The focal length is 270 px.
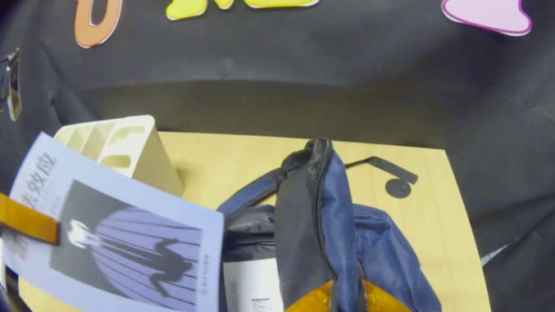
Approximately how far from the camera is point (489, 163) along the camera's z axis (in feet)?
1.720

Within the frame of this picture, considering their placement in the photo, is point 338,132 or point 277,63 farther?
point 338,132

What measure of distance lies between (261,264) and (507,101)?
1.987ft

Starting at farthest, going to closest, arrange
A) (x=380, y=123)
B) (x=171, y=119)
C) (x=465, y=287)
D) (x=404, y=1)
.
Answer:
(x=171, y=119) > (x=380, y=123) > (x=404, y=1) > (x=465, y=287)

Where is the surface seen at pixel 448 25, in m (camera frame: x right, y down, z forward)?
(0.274, -0.277, 0.357)

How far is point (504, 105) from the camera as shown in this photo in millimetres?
420

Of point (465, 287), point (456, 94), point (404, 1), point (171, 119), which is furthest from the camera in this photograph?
point (171, 119)

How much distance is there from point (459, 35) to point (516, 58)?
136mm

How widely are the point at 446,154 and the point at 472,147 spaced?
74 millimetres

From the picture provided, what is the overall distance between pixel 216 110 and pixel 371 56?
39.6cm

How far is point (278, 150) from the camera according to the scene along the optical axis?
660 mm

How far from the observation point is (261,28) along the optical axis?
49.6 cm

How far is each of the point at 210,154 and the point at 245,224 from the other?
32.2cm

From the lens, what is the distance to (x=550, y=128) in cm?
37.8

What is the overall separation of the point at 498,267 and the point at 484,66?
2.719 feet

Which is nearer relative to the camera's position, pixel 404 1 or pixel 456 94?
pixel 404 1

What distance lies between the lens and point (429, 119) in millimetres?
530

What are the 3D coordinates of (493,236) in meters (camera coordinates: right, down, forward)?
(0.697, 0.287, 0.642)

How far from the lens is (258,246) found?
1.346 feet

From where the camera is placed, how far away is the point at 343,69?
0.495 meters

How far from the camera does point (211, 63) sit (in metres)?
0.579

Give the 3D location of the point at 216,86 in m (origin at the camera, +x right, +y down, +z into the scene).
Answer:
(-0.147, -0.185, 0.609)

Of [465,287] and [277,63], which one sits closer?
[465,287]
